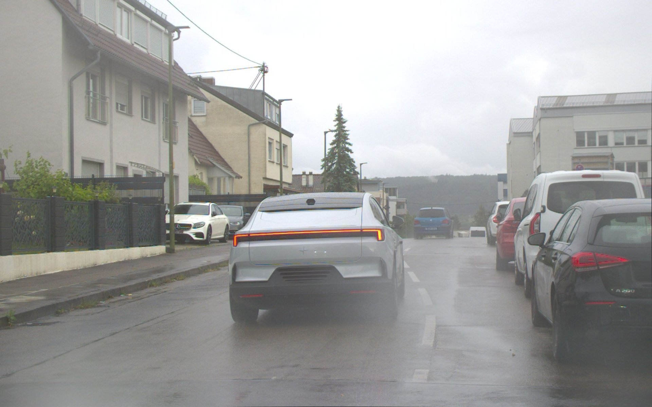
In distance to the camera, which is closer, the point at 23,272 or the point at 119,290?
the point at 119,290

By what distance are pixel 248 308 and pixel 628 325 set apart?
452 cm

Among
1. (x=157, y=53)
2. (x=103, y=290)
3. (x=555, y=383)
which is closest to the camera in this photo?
(x=555, y=383)

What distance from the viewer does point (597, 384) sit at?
31.1ft

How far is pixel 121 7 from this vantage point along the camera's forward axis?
3947cm

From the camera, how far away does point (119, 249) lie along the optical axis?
2671 centimetres

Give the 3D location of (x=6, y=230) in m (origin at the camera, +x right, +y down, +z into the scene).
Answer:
(-5.58, 0.54, 20.50)

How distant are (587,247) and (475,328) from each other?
360 centimetres

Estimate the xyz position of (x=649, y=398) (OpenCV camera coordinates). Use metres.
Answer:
(2.58, 1.57, 9.20)

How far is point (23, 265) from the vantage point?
21022 mm

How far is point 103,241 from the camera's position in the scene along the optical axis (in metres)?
25.9

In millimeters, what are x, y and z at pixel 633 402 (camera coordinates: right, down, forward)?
(2442, 1592, 9179)

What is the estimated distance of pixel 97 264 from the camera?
2515 cm

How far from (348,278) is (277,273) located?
78 cm

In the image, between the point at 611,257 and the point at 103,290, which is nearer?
the point at 611,257

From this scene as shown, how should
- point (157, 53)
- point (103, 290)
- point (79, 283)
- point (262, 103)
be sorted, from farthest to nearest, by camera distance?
point (262, 103) > point (157, 53) > point (79, 283) > point (103, 290)

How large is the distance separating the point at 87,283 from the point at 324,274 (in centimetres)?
913

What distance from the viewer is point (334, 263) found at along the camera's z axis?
497 inches

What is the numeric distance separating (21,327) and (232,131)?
179 feet

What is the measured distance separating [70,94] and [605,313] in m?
26.9

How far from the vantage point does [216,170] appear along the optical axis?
2508 inches

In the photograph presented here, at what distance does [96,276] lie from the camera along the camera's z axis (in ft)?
73.7

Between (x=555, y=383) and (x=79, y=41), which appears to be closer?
(x=555, y=383)
